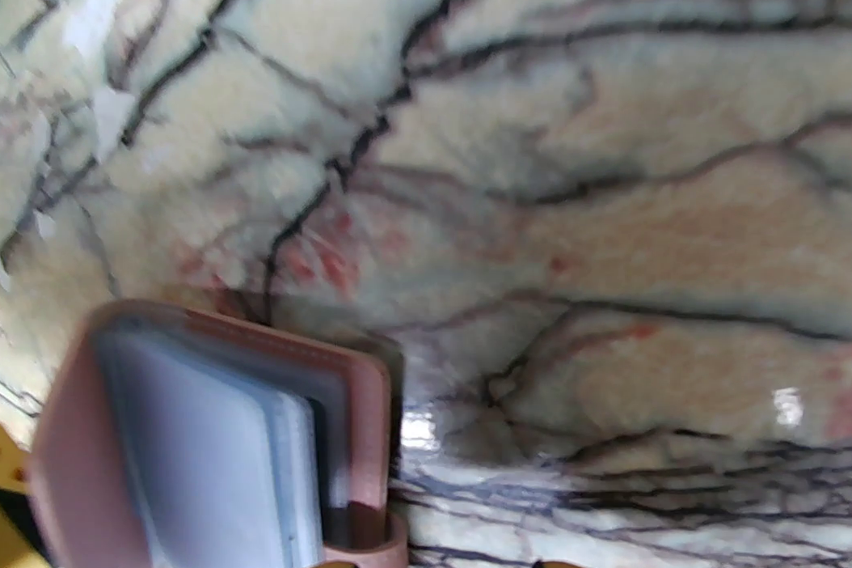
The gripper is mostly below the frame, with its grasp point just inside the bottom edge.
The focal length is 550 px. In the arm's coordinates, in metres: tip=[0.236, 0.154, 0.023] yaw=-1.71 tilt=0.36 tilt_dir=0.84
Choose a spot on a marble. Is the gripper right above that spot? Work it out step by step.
Marble: at (651, 150)
Where the gripper would land: (495, 472)
Gap right in the image: about 0.027 m
Gap up in the image: about 0.068 m
Image right, in the arm's axes = (cos(yaw), sin(yaw)) = (cos(-1.71), sin(-1.71)) = (-0.139, -0.990)
Image up, in the arm's axes = (-sin(yaw), cos(yaw)) = (0.990, -0.139)
Move = gap right * image right + gap up * image up = 0.027 * (-0.139, -0.990) + 0.068 * (0.990, -0.139) = (0.064, -0.036) m
Goal = tip + move = (0.236, 0.154) + (0.064, -0.036) = (0.300, 0.118) m
Distance to move = sqrt(0.064^2 + (-0.036)^2) = 0.073 m
Lined up (within 0.02 m)? 0.073 >= 0.02, so no
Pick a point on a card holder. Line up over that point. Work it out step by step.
Card holder: at (83, 503)
Where the gripper would land: (495, 472)
Gap right in the image: about -0.085 m
Gap up in the image: about -0.006 m
Image right, in the arm's axes = (cos(yaw), sin(yaw)) = (cos(-1.71), sin(-1.71)) = (-0.139, -0.990)
Image up, in the arm's axes = (-sin(yaw), cos(yaw)) = (0.990, -0.139)
Move = gap right * image right + gap up * image up = -0.085 * (-0.139, -0.990) + (-0.006) * (0.990, -0.139) = (0.006, 0.085) m
Goal = tip + move = (0.236, 0.154) + (0.006, 0.085) = (0.242, 0.239) m
Distance to move = sqrt(0.006^2 + 0.085^2) = 0.085 m
Lined up to begin with (within 0.02 m)? 0.085 >= 0.02, so no
